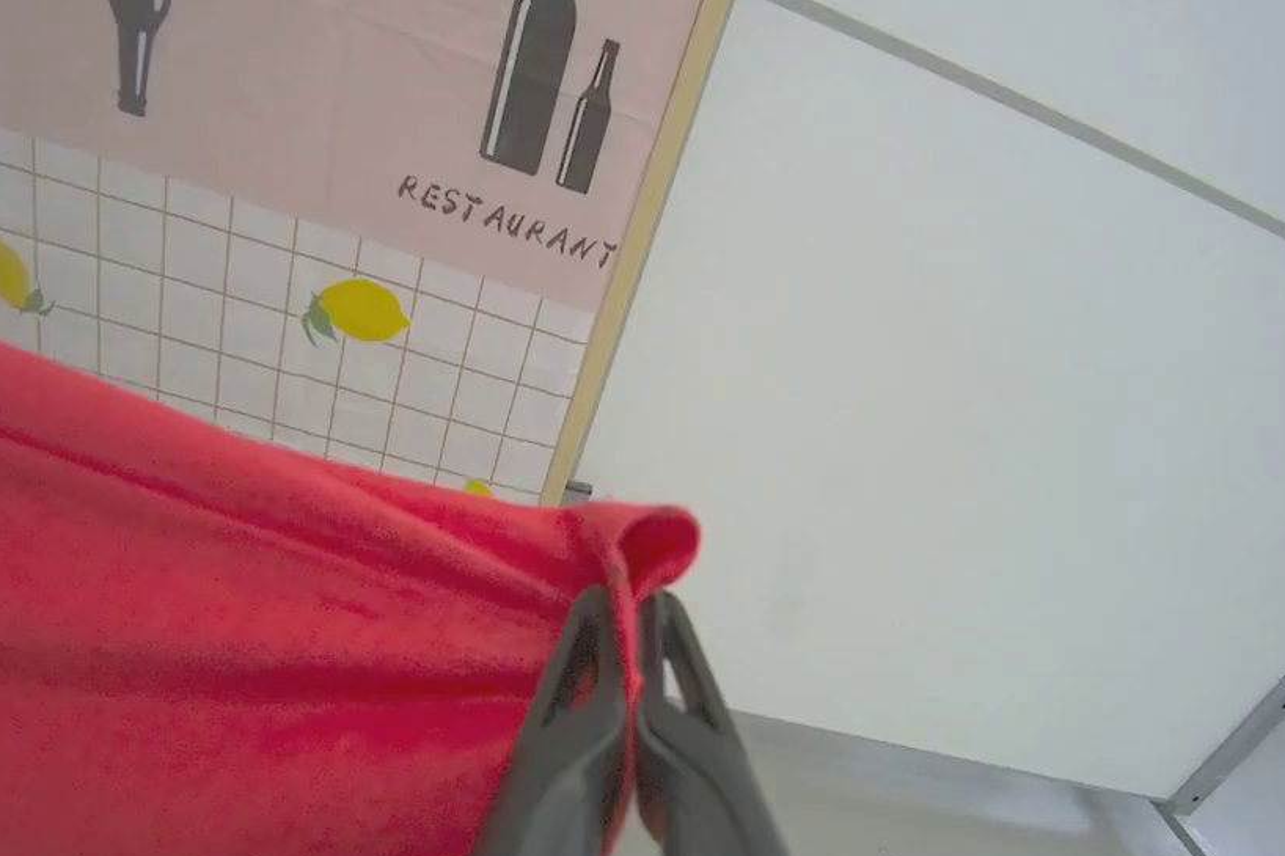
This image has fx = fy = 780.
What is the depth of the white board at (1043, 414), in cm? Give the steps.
Real size ≈ 77.5 cm
Edge pixels: (895, 742), (1152, 175)
Size in pixels = √((1152 - 895)² + (742 - 175)²) = 623 px
Depth = focal length · real size / size in pixels = 780 · 77.5 / 623 = 97.0 cm
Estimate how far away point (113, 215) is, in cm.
59.9
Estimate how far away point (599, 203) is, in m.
0.613
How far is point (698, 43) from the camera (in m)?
0.564
